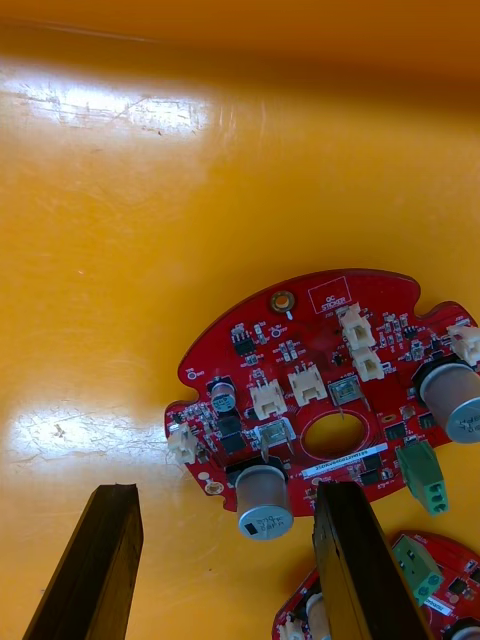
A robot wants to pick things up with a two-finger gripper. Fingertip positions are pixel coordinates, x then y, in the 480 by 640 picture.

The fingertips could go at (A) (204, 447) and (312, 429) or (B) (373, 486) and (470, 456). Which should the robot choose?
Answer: B

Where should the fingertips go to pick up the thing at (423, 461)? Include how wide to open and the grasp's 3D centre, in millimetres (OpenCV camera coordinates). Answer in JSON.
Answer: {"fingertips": [[368, 481], [471, 462]], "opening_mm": 32, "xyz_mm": [59, 51, 122]}

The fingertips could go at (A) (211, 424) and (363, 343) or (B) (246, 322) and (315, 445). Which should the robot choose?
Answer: B

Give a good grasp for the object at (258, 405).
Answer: [[262, 350], [307, 423]]

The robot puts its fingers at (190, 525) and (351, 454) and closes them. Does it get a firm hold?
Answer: Yes

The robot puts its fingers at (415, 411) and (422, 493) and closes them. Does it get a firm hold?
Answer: No

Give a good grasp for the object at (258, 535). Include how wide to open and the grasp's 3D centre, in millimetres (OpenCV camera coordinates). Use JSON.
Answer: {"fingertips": [[201, 492], [323, 481]], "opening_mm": 38, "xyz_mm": [10, 55, 121]}

